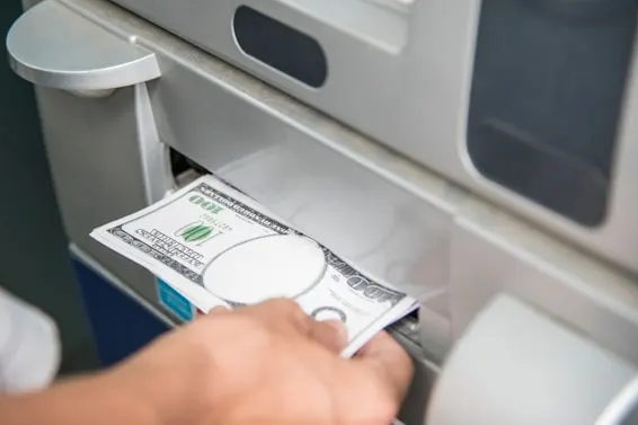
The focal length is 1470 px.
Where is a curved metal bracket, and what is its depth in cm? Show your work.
Position in the image: (74, 53)
Edges: (8, 34), (159, 76)
Apparent size = sqrt((159 - 8)**2 + (76 - 34)**2) = 157 px
Actual size ~ 8.3 cm
Distance = focal length * actual size / apparent size = 1470 * 8.3 / 157 = 77.7 cm
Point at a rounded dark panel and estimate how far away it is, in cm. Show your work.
Position in the image: (280, 46)
Edges: (233, 17), (326, 76)
Apparent size = sqrt((326 - 233)**2 + (76 - 17)**2) = 110 px
Actual size ~ 5.1 cm
Distance = focal length * actual size / apparent size = 1470 * 5.1 / 110 = 68.2 cm
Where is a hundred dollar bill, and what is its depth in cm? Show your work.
Position in the image: (249, 259)
Edges: (98, 228), (409, 311)
Apparent size = sqrt((409 - 98)**2 + (311 - 228)**2) = 322 px
Actual size ~ 16.4 cm
Distance = focal length * actual size / apparent size = 1470 * 16.4 / 322 = 74.9 cm
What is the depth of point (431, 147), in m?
0.634
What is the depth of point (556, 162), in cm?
59.1
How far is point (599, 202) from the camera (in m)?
0.584
